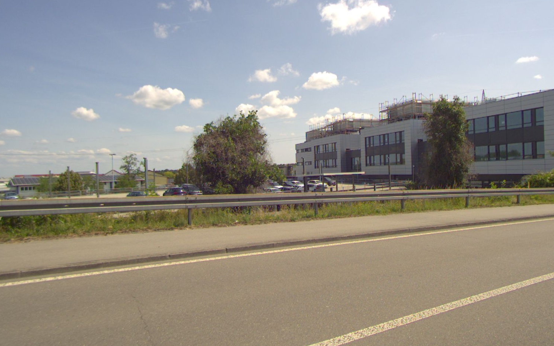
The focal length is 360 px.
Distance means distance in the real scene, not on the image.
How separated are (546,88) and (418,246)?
2093 inches

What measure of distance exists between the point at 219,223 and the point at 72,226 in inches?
128

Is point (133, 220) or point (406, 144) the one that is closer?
point (133, 220)

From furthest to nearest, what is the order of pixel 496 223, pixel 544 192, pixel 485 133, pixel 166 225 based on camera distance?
pixel 485 133, pixel 544 192, pixel 496 223, pixel 166 225

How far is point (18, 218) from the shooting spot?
25.6 ft

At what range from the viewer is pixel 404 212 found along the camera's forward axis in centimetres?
1177

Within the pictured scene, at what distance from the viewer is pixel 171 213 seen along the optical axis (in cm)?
953

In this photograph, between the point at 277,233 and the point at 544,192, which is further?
the point at 544,192

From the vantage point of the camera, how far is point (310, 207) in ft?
38.3

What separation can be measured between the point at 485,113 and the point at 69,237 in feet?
203

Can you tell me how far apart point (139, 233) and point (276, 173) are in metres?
5.83

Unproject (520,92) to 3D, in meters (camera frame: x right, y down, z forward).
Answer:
(34.04, -10.88, 50.55)

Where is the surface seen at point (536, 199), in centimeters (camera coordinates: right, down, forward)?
(1260, 125, 1755)

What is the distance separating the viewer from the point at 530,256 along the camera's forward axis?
636cm

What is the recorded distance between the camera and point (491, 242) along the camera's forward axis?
24.6 feet

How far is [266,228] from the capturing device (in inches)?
334

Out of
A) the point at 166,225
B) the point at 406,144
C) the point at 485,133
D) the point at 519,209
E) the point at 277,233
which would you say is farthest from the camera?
the point at 406,144

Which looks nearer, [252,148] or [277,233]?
[277,233]

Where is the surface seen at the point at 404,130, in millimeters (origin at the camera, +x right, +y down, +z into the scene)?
(25660, -8249, 73334)

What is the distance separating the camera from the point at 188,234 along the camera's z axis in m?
7.74

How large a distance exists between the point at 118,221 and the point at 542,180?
2379cm

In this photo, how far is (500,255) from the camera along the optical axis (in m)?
6.41

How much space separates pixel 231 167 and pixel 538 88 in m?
51.2
